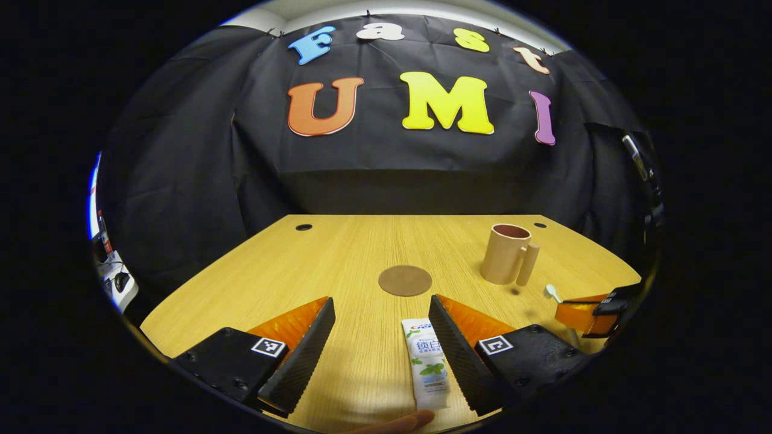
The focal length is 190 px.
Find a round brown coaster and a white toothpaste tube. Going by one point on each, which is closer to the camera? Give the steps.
Round brown coaster: pixel (404, 280), depth ≈ 29.7 cm
White toothpaste tube: pixel (426, 361), depth ≈ 13.8 cm
Comparison: 13.8 < 29.7
Closer: white toothpaste tube
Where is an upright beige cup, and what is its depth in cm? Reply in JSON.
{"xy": [506, 254], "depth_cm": 25.2}
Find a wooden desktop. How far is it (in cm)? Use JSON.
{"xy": [338, 253], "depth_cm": 39.0}
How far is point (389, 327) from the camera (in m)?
0.201
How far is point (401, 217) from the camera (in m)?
0.634
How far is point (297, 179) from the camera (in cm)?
60.3
